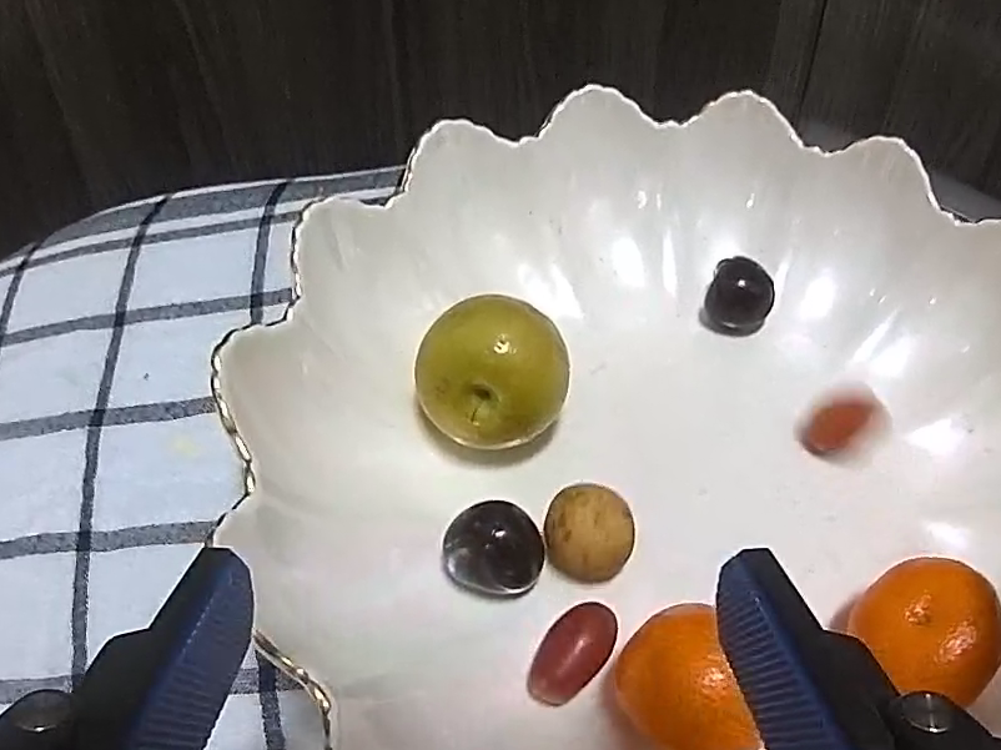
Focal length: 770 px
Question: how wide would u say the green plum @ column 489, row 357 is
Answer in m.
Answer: Roughly 0.046 m.

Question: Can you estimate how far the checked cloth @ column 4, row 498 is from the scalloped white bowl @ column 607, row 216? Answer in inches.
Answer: Roughly 9.9 in.

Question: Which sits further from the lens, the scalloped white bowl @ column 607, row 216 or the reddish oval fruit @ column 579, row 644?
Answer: The scalloped white bowl.

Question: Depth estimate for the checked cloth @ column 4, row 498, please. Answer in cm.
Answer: Roughly 23.8 cm.

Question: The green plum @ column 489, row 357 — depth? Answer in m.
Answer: Roughly 0.223 m.

